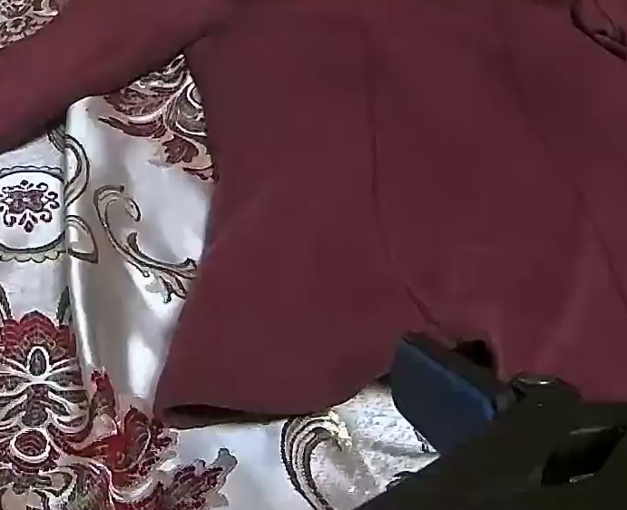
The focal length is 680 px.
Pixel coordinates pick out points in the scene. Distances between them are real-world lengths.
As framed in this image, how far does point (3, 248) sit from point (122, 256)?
0.064 meters

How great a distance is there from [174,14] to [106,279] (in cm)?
23.9

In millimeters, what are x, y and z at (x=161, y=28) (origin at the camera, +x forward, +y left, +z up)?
(453, 105, 160)

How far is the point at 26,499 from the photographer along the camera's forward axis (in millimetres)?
224

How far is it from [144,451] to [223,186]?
0.178 m

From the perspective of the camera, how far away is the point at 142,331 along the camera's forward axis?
0.307m

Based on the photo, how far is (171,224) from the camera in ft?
1.212

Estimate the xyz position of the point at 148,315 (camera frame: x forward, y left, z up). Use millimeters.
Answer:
(317, 78, -29)

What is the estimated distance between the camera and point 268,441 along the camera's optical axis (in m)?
0.262

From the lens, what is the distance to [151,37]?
0.447 m

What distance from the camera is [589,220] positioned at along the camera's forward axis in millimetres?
393

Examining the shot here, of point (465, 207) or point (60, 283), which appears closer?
point (60, 283)

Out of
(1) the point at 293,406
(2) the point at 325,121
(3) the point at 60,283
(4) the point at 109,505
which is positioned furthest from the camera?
(2) the point at 325,121

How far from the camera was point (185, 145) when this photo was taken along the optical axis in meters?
0.418

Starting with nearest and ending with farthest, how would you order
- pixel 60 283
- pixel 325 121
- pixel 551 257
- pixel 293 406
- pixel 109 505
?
pixel 109 505
pixel 293 406
pixel 60 283
pixel 551 257
pixel 325 121

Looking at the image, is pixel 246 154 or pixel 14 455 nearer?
pixel 14 455

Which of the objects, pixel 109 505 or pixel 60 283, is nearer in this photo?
pixel 109 505

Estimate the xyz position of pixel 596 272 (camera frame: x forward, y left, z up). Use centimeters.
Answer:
(36.0, -16.0, -1.3)

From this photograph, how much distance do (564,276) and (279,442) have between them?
0.188 metres

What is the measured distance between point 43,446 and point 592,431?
222 mm

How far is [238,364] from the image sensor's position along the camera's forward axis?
0.925ft

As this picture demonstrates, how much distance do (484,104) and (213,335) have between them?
27.4 centimetres

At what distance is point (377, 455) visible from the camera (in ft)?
0.867
